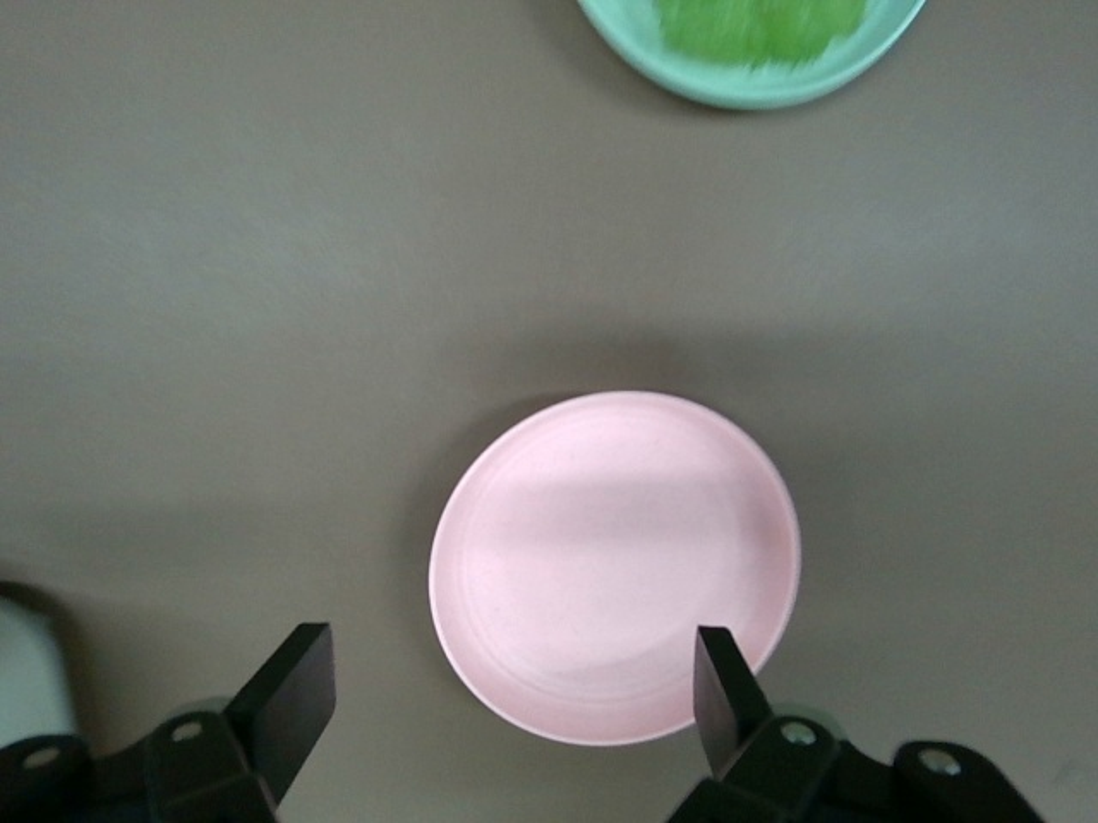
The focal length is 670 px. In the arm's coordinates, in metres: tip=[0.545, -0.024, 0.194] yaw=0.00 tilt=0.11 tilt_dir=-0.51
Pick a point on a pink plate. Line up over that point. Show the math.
Pink plate: at (623, 522)
Going straight down, the gripper lands at: (499, 483)
Gap right in the image ≈ 0.068 m
Gap up in the image ≈ -0.026 m
Image right, in the arm's axes = (cos(yaw), sin(yaw)) = (cos(0.00), sin(0.00)) = (1.000, 0.000)
Image up, in the arm's axes = (-sin(yaw), cos(yaw)) = (0.000, 1.000)
Move = gap right × image right + gap up × image up = 0.068 × (1.000, 0.000) + (-0.026) × (0.000, 1.000) = (0.068, -0.026) m
New position = tip + move = (0.545, -0.024) + (0.068, -0.026) = (0.613, -0.050) m
Distance to move = √(0.068² + (-0.026)²) = 0.073 m
Already lined up (within 0.02 m)? 0.073 ≥ 0.02, so no
